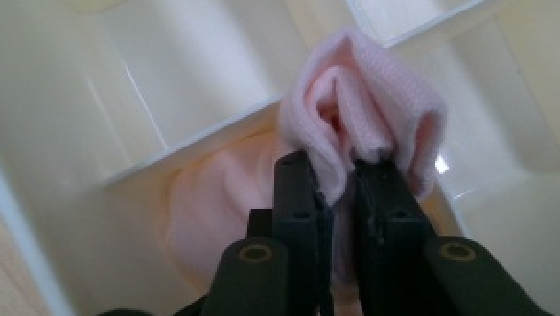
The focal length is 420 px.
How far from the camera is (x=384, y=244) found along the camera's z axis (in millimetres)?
72

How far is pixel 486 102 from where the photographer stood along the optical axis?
0.139m

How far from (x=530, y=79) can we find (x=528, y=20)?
2.1cm

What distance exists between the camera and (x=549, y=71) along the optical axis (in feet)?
0.423

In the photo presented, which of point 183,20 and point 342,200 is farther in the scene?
point 183,20

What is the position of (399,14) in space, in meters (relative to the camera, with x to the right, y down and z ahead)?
(0.040, -0.048, 0.138)

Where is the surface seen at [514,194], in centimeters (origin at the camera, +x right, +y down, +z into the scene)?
(8.0, 1.2, 13.8)

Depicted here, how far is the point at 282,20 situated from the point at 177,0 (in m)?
0.034

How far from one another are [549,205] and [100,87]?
15.3cm

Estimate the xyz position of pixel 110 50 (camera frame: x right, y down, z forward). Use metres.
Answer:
(-0.053, -0.034, 0.133)

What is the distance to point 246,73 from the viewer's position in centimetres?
13.5

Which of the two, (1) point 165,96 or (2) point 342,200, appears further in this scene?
(1) point 165,96

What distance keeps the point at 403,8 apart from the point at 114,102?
0.099 m

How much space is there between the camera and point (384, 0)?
0.452 feet

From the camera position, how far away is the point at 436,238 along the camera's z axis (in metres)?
0.071

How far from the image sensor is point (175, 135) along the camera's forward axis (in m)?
0.134

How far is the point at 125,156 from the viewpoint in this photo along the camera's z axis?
0.438 feet

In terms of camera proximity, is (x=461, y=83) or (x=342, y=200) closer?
(x=342, y=200)

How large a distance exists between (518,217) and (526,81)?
47mm

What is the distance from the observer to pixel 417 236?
7.1 centimetres
